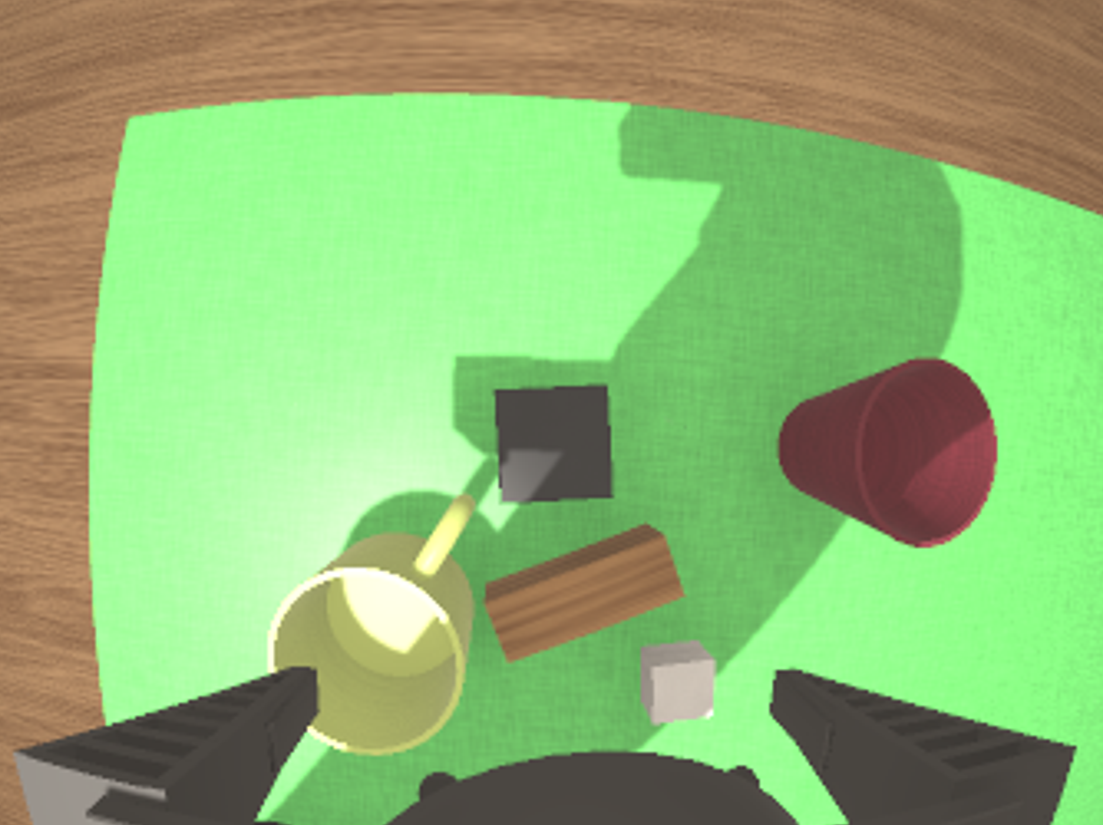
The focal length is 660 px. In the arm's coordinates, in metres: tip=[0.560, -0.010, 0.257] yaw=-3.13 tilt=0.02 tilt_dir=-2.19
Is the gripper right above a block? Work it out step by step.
Block: at (582, 592)
Spot straight below the gripper: (523, 548)
Error right in the image ≈ 0.027 m
Error up in the image ≈ -0.013 m
Image right, in the arm's axes = (cos(yaw), sin(yaw)) = (cos(-3.13), sin(-3.13)) = (-1.000, -0.012)
Image up, in the arm's axes = (-sin(yaw), cos(yaw)) = (0.012, -1.000)
Move = error right × image right + error up × image up = 0.027 × (-1.000, -0.012) + (-0.013) × (0.012, -1.000) = (-0.027, 0.013) m
New position = tip + move = (0.560, -0.010) + (-0.027, 0.013) = (0.533, 0.003) m
Distance to move = √((-0.027)² + 0.013²) = 0.030 m
Lined up (within 0.02 m)? 0.030 ≥ 0.02, so no
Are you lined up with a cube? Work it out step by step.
Cube: at (553, 443)
Spot straight below the gripper: (523, 548)
Error right in the image ≈ 0.011 m
Error up in the image ≈ 0.056 m
Image right, in the arm's axes = (cos(yaw), sin(yaw)) = (cos(-3.13), sin(-3.13)) = (-1.000, -0.012)
Image up, in the arm's axes = (-sin(yaw), cos(yaw)) = (0.012, -1.000)
Move = error right × image right + error up × image up = 0.011 × (-1.000, -0.012) + 0.056 × (0.012, -1.000) = (-0.010, -0.056) m
New position = tip + move = (0.560, -0.010) + (-0.010, -0.056) = (0.550, -0.066) m
Distance to move = √((-0.010)² + (-0.056)²) = 0.057 m
Lined up (within 0.02 m)? 0.057 ≥ 0.02, so no
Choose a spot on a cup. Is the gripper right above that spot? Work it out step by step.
Cup: at (906, 450)
Spot straight below the gripper: (523, 548)
Error right in the image ≈ 0.197 m
Error up in the image ≈ 0.056 m
Image right, in the arm's axes = (cos(yaw), sin(yaw)) = (cos(-3.13), sin(-3.13)) = (-1.000, -0.012)
Image up, in the arm's axes = (-sin(yaw), cos(yaw)) = (0.012, -1.000)
Move = error right × image right + error up × image up = 0.197 × (-1.000, -0.012) + 0.056 × (0.012, -1.000) = (-0.196, -0.058) m
New position = tip + move = (0.560, -0.010) + (-0.196, -0.058) = (0.364, -0.068) m
Distance to move = √((-0.196)² + (-0.058)²) = 0.204 m
Lined up (within 0.02 m)? 0.204 ≥ 0.02, so no
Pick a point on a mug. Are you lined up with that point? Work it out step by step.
Mug: at (381, 638)
Spot straight below the gripper: (523, 548)
Error right in the image ≈ -0.075 m
Error up in the image ≈ -0.051 m
Image right, in the arm's axes = (cos(yaw), sin(yaw)) = (cos(-3.13), sin(-3.13)) = (-1.000, -0.012)
Image up, in the arm's axes = (-sin(yaw), cos(yaw)) = (0.012, -1.000)
Move = error right × image right + error up × image up = -0.075 × (-1.000, -0.012) + (-0.051) × (0.012, -1.000) = (0.074, 0.052) m
New position = tip + move = (0.560, -0.010) + (0.074, 0.052) = (0.634, 0.042) m
Distance to move = √(0.074² + 0.052²) = 0.090 m
Lined up (within 0.02 m)? 0.090 ≥ 0.02, so no
